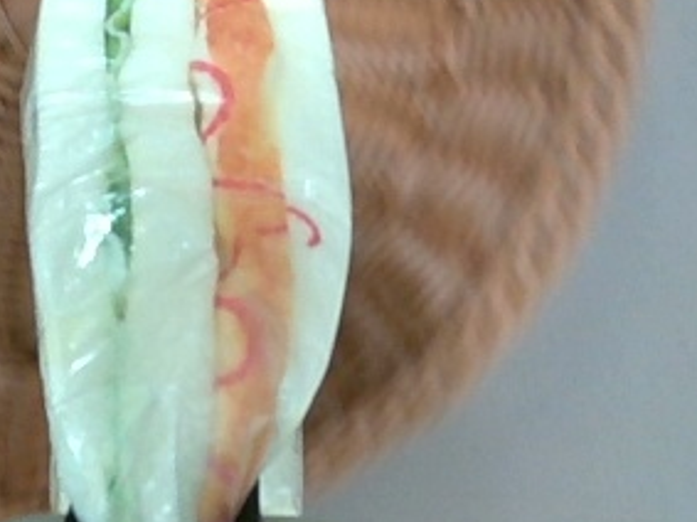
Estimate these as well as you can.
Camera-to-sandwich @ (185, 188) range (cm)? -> 13.4
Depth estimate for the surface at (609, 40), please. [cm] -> 23.1
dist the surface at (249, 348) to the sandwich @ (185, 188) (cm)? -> 2.5
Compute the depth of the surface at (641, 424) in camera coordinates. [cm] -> 31.7
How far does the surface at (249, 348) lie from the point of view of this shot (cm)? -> 12.9
